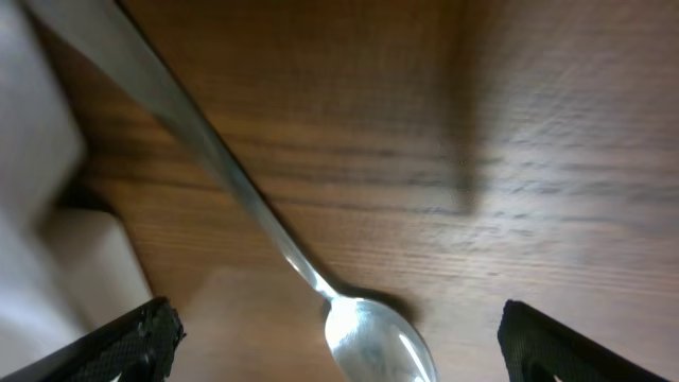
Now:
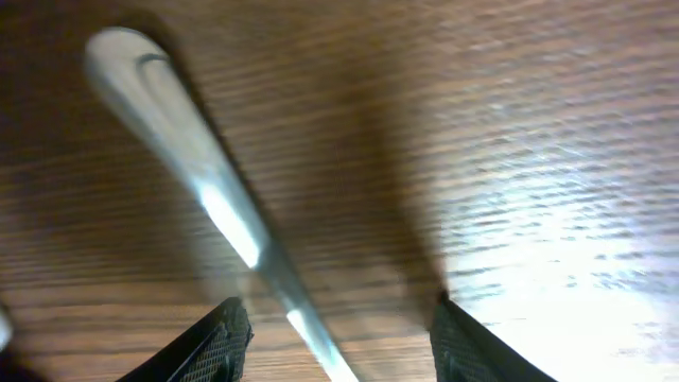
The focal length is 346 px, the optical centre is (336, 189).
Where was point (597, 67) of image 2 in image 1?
out of view
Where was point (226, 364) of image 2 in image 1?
on the gripper
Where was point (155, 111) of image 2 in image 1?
out of view
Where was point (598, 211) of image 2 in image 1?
out of view
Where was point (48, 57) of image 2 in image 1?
out of view
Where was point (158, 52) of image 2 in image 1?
out of view
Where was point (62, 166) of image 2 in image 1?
out of view
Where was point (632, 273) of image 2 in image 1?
out of view
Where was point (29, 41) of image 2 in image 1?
out of view
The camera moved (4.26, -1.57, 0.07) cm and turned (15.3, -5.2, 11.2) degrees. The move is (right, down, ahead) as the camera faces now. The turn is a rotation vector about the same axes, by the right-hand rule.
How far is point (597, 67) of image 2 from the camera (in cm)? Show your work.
Same point in image 1: out of view, so can't triangulate
Depth ≈ 6.8 cm
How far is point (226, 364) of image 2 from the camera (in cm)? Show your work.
Same point in image 1: it moves with the camera, so can't triangulate
Depth ≈ 8.1 cm
